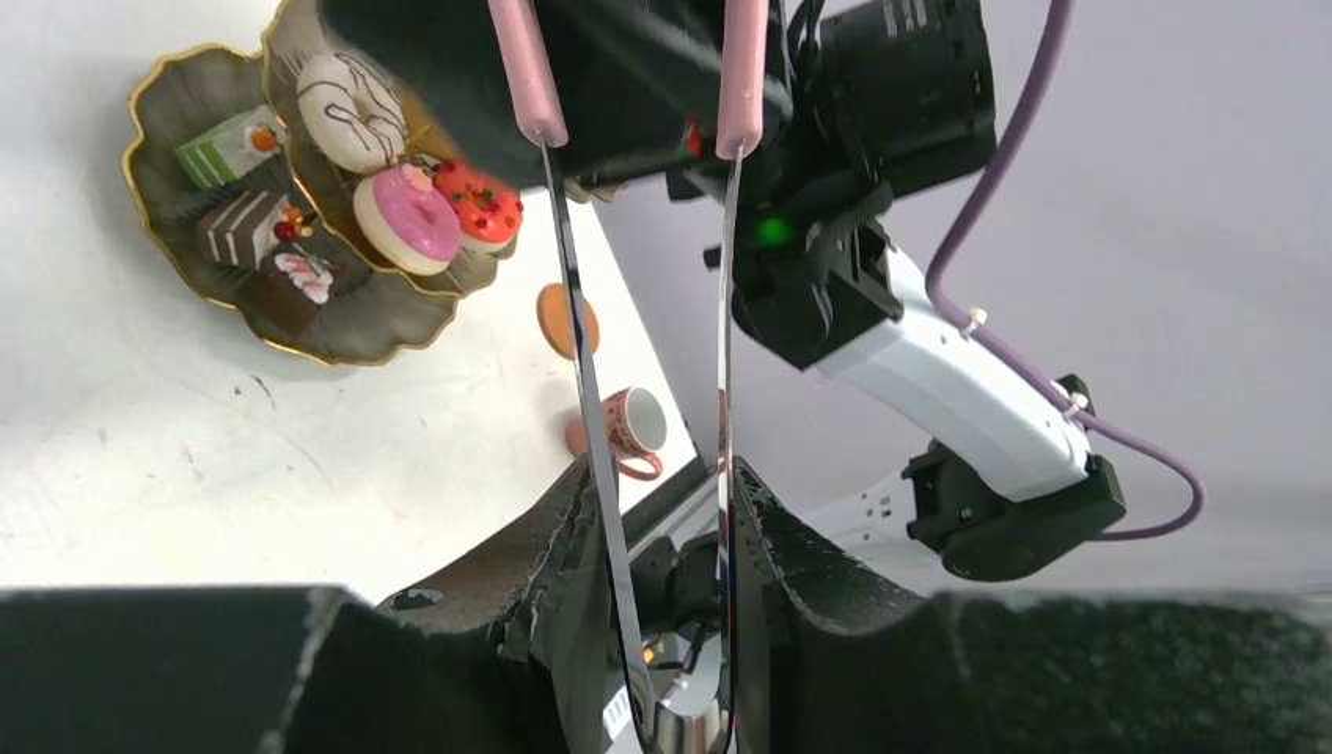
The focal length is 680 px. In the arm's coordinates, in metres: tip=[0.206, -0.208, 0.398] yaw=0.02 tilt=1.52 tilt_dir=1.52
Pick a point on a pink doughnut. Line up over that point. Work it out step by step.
Pink doughnut: pixel (404, 212)
Spot straight below the gripper: (58, 674)
Offset right in the picture ≈ 0.018 m
Offset up in the picture ≈ 0.240 m
Picture right, in the arm's axes = (cos(yaw), sin(yaw)) = (cos(0.02), sin(0.02)) = (1.000, 0.020)
Picture up, in the arm's axes = (-sin(yaw), cos(yaw)) = (-0.020, 1.000)
Move = offset right × picture right + offset up × picture up = 0.018 × (1.000, 0.020) + 0.240 × (-0.020, 1.000) = (0.013, 0.240) m
Target = tip + move = (0.206, -0.208) + (0.013, 0.240) = (0.219, 0.032) m
Length of the move = √(0.013² + 0.240²) = 0.240 m
Lined up already (within 0.02 m)? 0.240 ≥ 0.02, so no
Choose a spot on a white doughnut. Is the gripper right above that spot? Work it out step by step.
White doughnut: pixel (349, 102)
Spot straight below the gripper: (58, 674)
Offset right in the picture ≈ -0.035 m, after correcting for the viewing angle (in raw pixels, the point is right of the landing spot)
Offset up in the picture ≈ 0.279 m
Picture right, in the arm's axes = (cos(yaw), sin(yaw)) = (cos(0.02), sin(0.02)) = (1.000, 0.020)
Picture up, in the arm's axes = (-sin(yaw), cos(yaw)) = (-0.020, 1.000)
Move = offset right × picture right + offset up × picture up = -0.035 × (1.000, 0.020) + 0.279 × (-0.020, 1.000) = (-0.041, 0.278) m
Target = tip + move = (0.206, -0.208) + (-0.041, 0.278) = (0.165, 0.070) m
Length of the move = √((-0.041)² + 0.278²) = 0.281 m
Lined up (within 0.02 m)? 0.281 ≥ 0.02, so no
